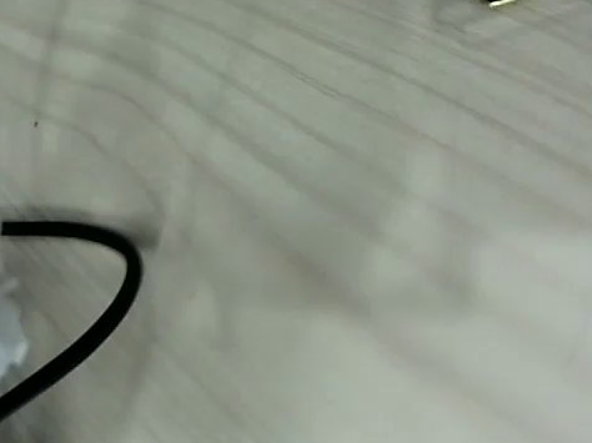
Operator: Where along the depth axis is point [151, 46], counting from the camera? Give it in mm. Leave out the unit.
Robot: 162
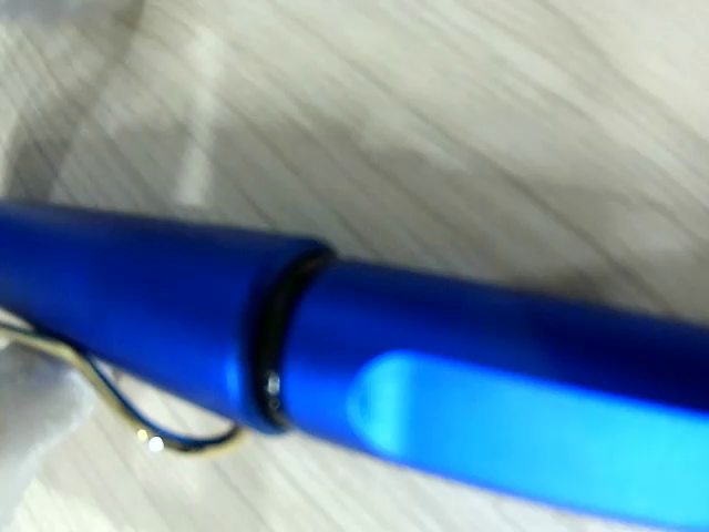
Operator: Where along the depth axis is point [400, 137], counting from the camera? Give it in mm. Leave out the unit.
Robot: 50
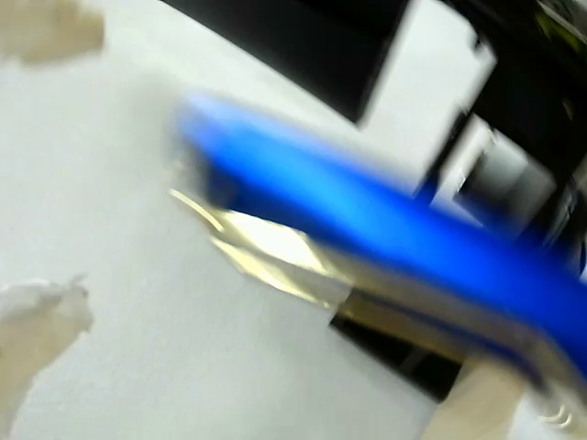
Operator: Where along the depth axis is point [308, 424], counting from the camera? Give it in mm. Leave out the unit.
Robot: 519
